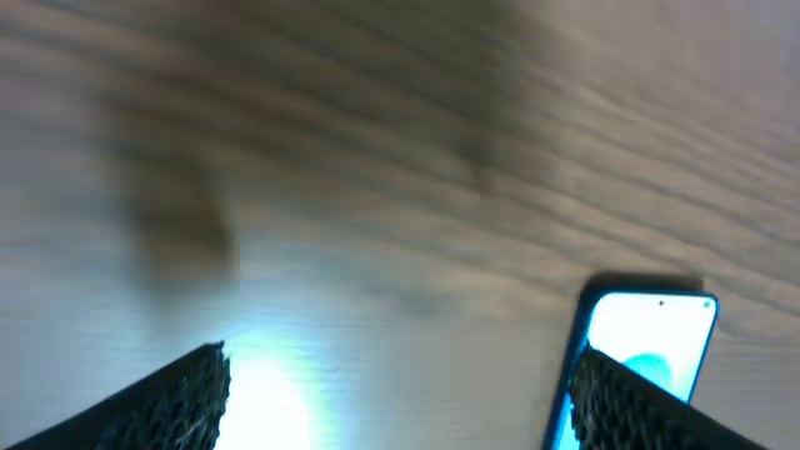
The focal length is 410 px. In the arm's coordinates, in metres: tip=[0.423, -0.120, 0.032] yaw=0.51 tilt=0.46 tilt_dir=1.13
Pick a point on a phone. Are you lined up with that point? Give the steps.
Phone: at (649, 336)
Spot straight below the gripper: (357, 311)
Gap right in the picture ~ 0.121 m
Gap up in the picture ~ -0.025 m
Picture right, in the arm's axes = (cos(yaw), sin(yaw)) = (cos(0.51), sin(0.51)) = (0.873, 0.488)
Picture up, in the arm's axes = (-sin(yaw), cos(yaw)) = (-0.488, 0.873)
Move = gap right * picture right + gap up * picture up = 0.121 * (0.873, 0.488) + (-0.025) * (-0.488, 0.873) = (0.118, 0.037) m
New position = tip + move = (0.423, -0.120) + (0.118, 0.037) = (0.541, -0.083) m
Length of the move = sqrt(0.118**2 + 0.037**2) = 0.124 m
Lined up (within 0.02 m)? 0.124 >= 0.02, so no
